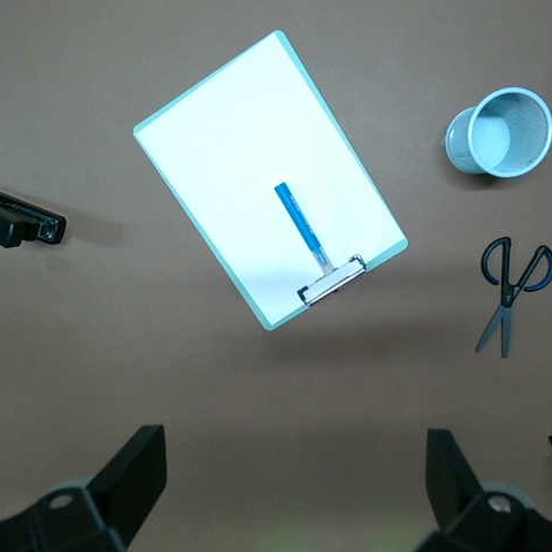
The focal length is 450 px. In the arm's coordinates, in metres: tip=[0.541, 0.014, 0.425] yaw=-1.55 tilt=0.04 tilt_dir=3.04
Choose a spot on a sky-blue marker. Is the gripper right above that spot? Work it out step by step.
Sky-blue marker: pixel (297, 215)
Spot straight below the gripper: (319, 272)
Gap right in the image ≈ -0.025 m
Gap up in the image ≈ 0.075 m
Image right, in the arm's axes = (cos(yaw), sin(yaw)) = (cos(-1.55), sin(-1.55)) = (0.021, -1.000)
Image up, in the arm's axes = (-sin(yaw), cos(yaw)) = (1.000, 0.021)
Move = gap right × image right + gap up × image up = -0.025 × (0.021, -1.000) + 0.075 × (1.000, 0.021) = (0.074, 0.027) m
Target = tip + move = (0.541, 0.014) + (0.074, 0.027) = (0.615, 0.041) m
Length of the move = √(0.074² + 0.027²) = 0.079 m
Lined up (within 0.02 m)? 0.079 ≥ 0.02, so no
